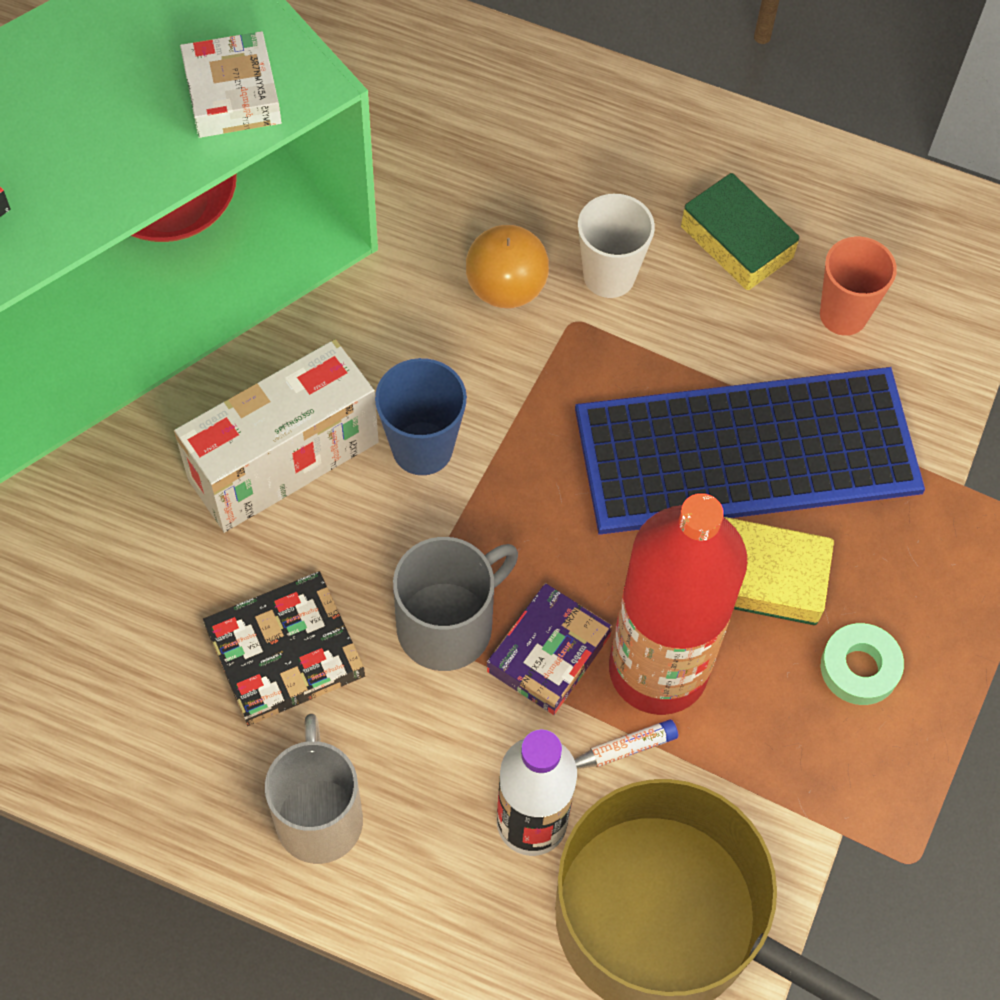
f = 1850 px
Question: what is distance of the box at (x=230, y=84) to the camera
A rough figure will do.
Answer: Estimated at 1.5 m.

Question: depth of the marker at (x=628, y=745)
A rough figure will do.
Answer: 1.6 m, roughly.

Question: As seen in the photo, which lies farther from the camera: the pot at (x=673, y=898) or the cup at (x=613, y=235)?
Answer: The cup is further away.

